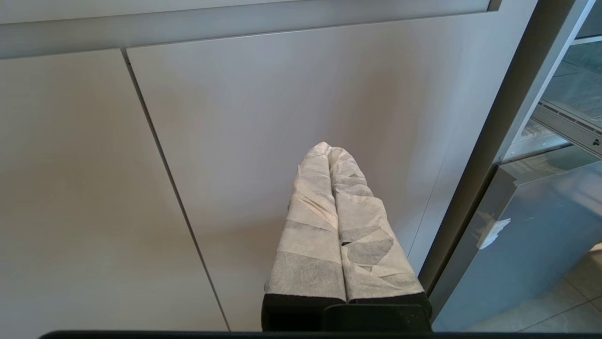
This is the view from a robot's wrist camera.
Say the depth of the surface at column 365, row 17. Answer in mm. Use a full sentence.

The camera is separated from the surface at column 365, row 17 by 333 mm.

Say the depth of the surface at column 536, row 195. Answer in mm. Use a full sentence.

The camera is separated from the surface at column 536, row 195 by 593 mm.

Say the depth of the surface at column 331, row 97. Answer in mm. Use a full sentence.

The camera is separated from the surface at column 331, row 97 by 378 mm.

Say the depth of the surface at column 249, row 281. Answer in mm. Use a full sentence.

The camera is separated from the surface at column 249, row 281 by 557 mm.

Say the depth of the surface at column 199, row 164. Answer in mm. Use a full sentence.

The camera is separated from the surface at column 199, row 164 by 370 mm.

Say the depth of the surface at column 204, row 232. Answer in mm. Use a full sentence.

The camera is separated from the surface at column 204, row 232 by 442 mm.

